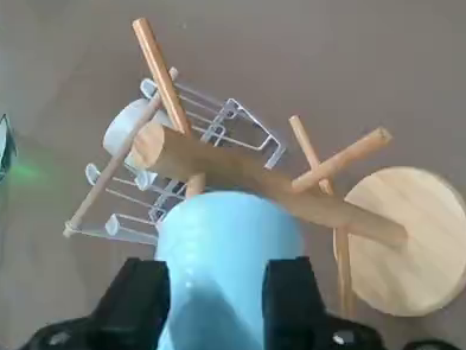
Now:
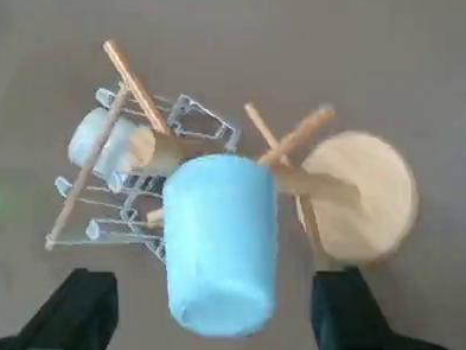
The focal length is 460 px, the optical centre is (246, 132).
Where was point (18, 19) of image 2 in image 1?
[87, 3]
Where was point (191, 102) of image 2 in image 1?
[239, 107]
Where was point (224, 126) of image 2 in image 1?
[270, 138]
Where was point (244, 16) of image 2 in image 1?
[309, 23]
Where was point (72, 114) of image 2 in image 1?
[121, 102]
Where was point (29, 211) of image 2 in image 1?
[64, 193]
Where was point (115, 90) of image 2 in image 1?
hidden
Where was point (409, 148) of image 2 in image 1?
out of view
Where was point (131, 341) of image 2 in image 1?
hidden
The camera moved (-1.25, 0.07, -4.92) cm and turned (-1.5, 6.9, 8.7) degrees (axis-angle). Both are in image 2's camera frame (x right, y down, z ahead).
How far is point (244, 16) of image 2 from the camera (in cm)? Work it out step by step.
Match in image 1: (309, 23)
Lens distortion: small
Without the rotation = (309, 23) rotated by (1.5, -6.9, -8.7) degrees = (236, 7)
Parallax in y = 7 - 16 = -9 px, too small to triangulate
Depth by eye: about 69.6 cm
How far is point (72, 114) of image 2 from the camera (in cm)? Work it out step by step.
Match in image 1: (121, 102)
Lens distortion: small
Without the rotation = (121, 102) rotated by (1.5, -6.9, -8.7) degrees = (55, 113)
Parallax in x = 55 - 72 = -17 px
Pixels from centre = 55 - 246 = -191 px
Depth = (focal length * move right - pixels from centre * move ahead) / parallax = (460 * (-1.25) - (-191) * (-4.92)) / (-17) = (-575 - 939.72) / (-17) = -1514.72 / (-17) = 89.1 cm
